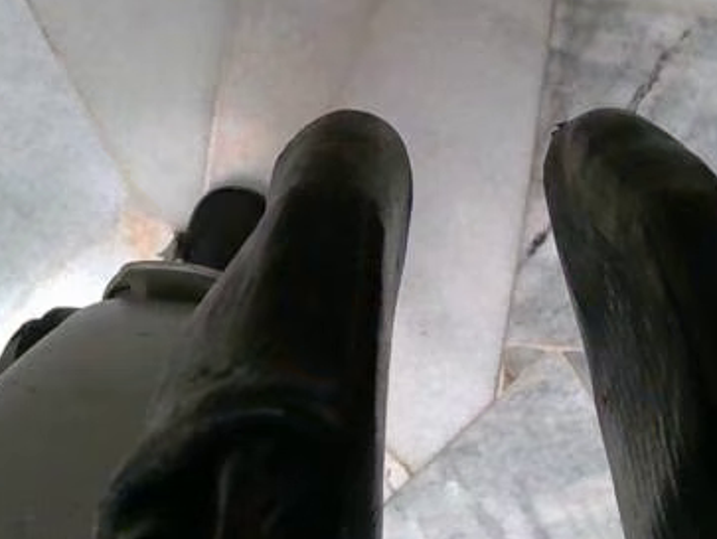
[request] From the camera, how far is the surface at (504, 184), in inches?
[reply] Its depth is about 25.0 in.
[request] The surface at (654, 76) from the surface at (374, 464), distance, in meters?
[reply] Estimated: 0.620 m.
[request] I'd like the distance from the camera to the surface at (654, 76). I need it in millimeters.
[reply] 623 mm or so.
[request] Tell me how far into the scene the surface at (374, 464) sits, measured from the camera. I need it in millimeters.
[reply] Depth: 80 mm.
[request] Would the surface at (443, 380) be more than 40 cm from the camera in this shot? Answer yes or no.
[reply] yes
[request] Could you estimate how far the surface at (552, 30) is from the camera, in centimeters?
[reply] 61.5 cm from the camera.
